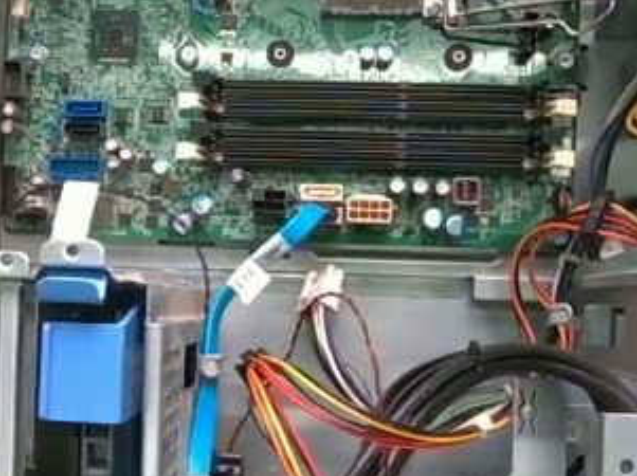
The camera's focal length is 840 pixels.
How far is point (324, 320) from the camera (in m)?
0.346
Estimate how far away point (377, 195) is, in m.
0.349
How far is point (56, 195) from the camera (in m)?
0.360
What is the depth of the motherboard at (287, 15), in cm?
34.9
